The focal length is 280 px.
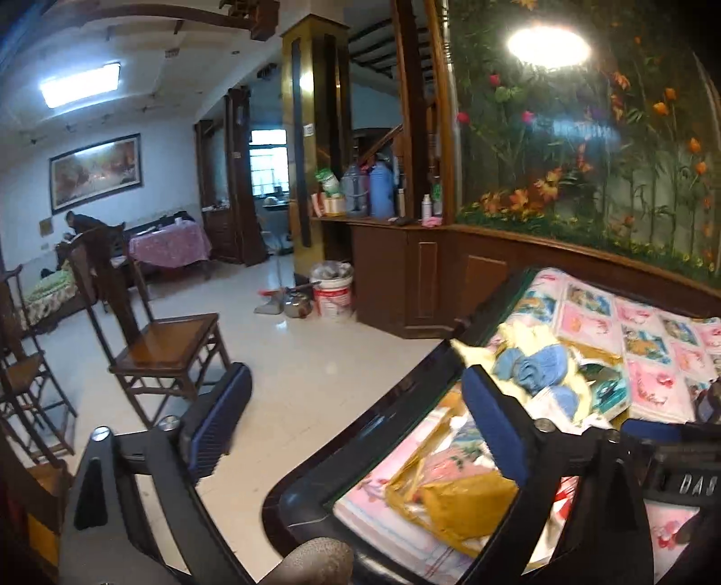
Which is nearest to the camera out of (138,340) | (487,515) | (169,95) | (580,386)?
(487,515)

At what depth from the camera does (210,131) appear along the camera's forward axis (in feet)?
11.65

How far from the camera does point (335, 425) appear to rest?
3.785 feet

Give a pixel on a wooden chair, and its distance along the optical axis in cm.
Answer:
(166, 347), 89.7 cm

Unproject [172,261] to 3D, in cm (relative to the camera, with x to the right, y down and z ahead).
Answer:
(-220.7, -39.9, 278.0)

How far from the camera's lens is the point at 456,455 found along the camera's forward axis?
6.58 inches

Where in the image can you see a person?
[80,220]

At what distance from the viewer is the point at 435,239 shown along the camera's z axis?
1.52m

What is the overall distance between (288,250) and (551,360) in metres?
3.81

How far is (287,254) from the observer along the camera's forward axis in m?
3.77

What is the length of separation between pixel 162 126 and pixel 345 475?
211.09 inches

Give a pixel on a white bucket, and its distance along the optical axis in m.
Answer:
(333, 292), 1.945 m

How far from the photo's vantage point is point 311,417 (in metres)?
1.20

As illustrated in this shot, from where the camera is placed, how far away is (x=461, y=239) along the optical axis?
4.794 feet

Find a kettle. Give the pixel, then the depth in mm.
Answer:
(295, 306), 2116 mm

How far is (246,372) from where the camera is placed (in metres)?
0.10

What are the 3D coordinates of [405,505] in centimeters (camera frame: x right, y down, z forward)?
(3.6, 15.7, 16.1)

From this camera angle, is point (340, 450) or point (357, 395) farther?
point (357, 395)

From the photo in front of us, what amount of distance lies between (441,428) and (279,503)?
0.16 metres

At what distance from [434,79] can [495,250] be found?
3.483ft

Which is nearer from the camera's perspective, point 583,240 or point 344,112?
point 583,240
